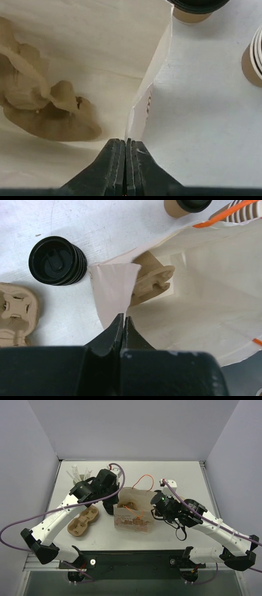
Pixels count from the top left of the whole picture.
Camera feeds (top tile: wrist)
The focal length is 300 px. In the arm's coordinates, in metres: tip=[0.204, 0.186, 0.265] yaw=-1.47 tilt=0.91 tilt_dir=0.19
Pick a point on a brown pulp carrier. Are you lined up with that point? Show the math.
Brown pulp carrier: at (12, 85)
Spot straight below the gripper: (145, 115)
Offset right in the picture ≈ -0.129 m
Offset up in the picture ≈ 0.033 m
Picture right, in the arm's axes = (cos(yaw), sin(yaw)) = (cos(-1.47), sin(-1.47)) = (0.101, -0.995)
Picture up, in the arm's axes = (-sin(yaw), cos(yaw)) = (0.995, 0.101)
Move = offset right · picture right + offset up · picture up = -0.129 · (0.101, -0.995) + 0.033 · (0.995, 0.101) = (0.020, 0.132) m
Goal = tip + move = (0.204, 0.186) + (0.020, 0.132) = (0.224, 0.318) m
Distance to move = √(0.020² + 0.132²) = 0.134 m
Lined up (within 0.02 m)? 0.134 ≥ 0.02, so no
